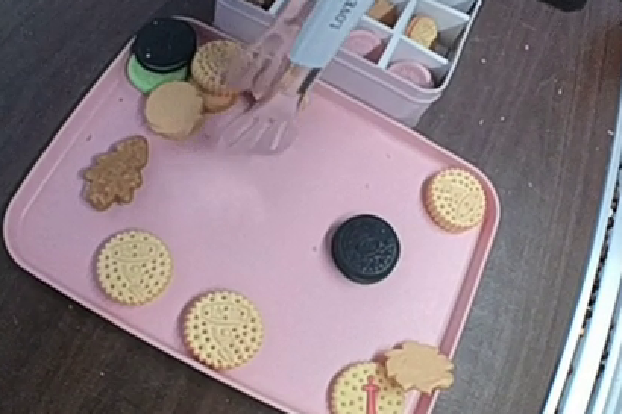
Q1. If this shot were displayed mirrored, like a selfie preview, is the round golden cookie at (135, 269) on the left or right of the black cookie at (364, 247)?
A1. Right

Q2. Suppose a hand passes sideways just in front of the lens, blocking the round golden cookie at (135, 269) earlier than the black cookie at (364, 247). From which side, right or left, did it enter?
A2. Left

